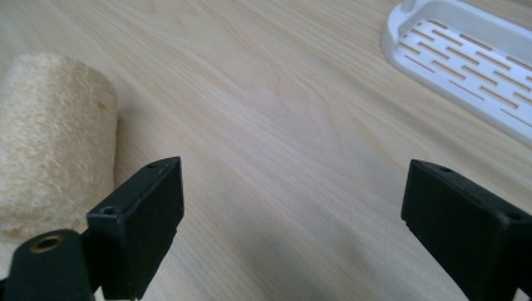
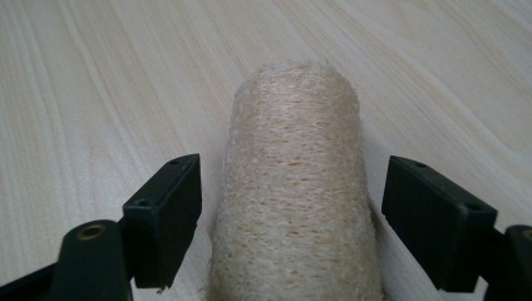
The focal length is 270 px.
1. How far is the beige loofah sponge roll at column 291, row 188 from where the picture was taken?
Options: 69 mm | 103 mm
69 mm
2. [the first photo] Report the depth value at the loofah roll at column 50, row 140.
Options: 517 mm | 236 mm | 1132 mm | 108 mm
108 mm
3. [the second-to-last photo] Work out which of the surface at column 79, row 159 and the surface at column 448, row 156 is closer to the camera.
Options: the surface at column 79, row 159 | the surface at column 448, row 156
the surface at column 79, row 159
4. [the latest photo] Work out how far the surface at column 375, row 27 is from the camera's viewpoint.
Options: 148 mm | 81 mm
148 mm
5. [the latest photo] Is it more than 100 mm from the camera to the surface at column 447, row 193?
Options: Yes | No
No
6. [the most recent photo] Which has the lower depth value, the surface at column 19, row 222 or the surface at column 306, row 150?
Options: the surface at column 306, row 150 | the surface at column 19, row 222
the surface at column 306, row 150
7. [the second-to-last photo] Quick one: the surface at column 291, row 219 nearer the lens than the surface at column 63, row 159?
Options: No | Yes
No
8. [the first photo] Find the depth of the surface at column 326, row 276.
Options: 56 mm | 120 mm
120 mm
